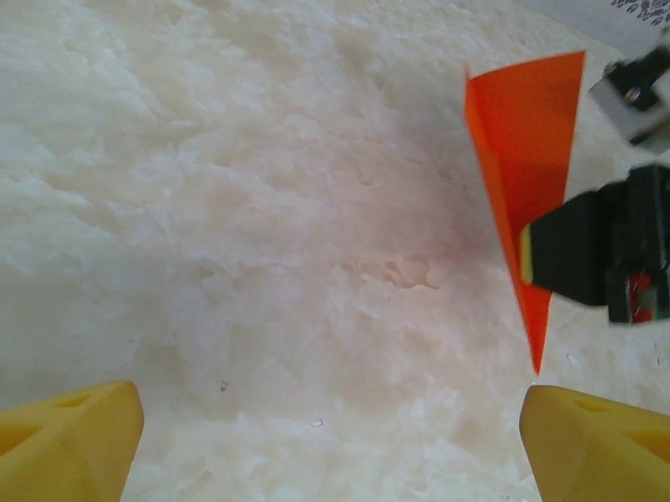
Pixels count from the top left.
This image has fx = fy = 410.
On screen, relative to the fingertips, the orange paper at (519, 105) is higher.
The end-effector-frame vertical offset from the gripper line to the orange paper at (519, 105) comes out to 4 cm up.
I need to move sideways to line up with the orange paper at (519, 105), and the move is 12 cm right.
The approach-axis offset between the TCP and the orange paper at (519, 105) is 21 cm.
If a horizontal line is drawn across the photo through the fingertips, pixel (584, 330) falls above it.
